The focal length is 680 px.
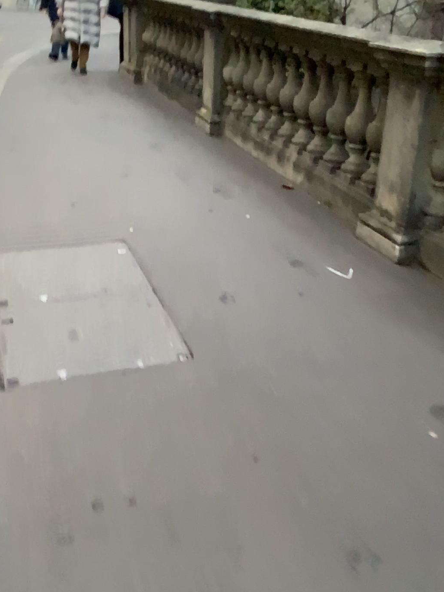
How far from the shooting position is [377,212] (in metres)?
3.87

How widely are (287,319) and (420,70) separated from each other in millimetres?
1420

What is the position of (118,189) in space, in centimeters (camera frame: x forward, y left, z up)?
(459, 69, 71)

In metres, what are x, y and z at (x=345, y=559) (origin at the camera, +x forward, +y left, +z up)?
(1.77, -0.32, -0.68)

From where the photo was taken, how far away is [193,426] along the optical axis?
227cm

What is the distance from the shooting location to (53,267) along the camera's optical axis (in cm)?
346

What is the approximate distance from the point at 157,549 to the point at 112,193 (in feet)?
10.2

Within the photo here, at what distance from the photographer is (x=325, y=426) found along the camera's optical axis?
90.4 inches

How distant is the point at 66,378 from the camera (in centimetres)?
252

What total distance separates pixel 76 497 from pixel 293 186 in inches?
128

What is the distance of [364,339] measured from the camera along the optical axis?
2.85 m

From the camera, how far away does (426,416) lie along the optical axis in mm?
2365

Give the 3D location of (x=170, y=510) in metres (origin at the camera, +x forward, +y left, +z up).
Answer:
(1.91, 0.14, -0.60)

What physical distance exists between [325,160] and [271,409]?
265 cm

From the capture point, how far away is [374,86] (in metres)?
3.93

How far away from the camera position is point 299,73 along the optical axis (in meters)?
4.85

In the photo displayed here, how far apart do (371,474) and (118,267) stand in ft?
6.04

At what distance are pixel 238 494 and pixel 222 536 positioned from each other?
6.8 inches
